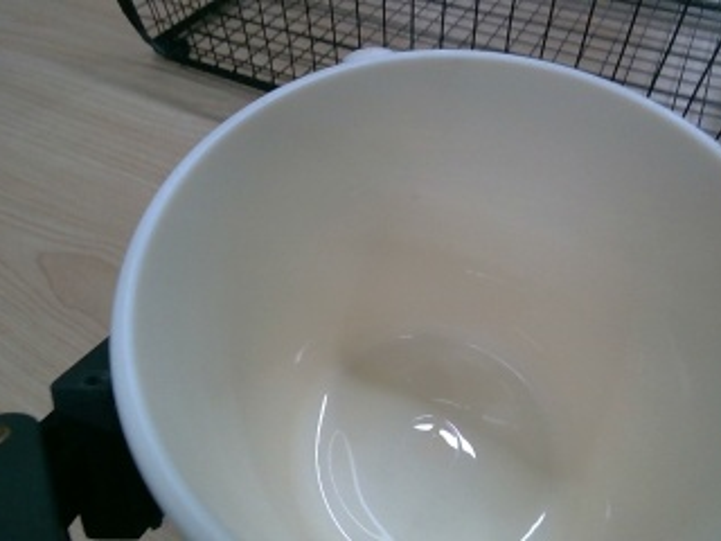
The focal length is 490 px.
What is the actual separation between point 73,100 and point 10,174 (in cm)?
6.1

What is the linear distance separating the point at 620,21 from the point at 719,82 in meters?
0.078

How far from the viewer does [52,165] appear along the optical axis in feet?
0.831

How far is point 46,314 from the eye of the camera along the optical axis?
198 millimetres

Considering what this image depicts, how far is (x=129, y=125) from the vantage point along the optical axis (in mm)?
268

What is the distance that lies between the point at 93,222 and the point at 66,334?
0.192ft

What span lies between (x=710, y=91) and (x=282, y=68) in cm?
23.4

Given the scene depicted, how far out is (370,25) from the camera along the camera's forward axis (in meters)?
0.311

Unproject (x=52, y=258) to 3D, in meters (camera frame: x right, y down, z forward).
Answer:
(-0.129, -0.005, 0.216)

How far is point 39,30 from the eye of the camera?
0.343 m

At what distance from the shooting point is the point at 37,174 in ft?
0.821

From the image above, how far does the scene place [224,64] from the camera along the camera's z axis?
0.294m

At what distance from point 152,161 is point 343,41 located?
13.7 centimetres

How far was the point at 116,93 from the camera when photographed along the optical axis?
28.8 centimetres

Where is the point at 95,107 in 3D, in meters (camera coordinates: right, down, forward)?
(-0.146, -0.091, 0.282)

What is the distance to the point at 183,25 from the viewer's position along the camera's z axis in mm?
317

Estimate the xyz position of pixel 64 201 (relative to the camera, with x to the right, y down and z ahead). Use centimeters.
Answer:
(-13.7, -3.2, 23.7)
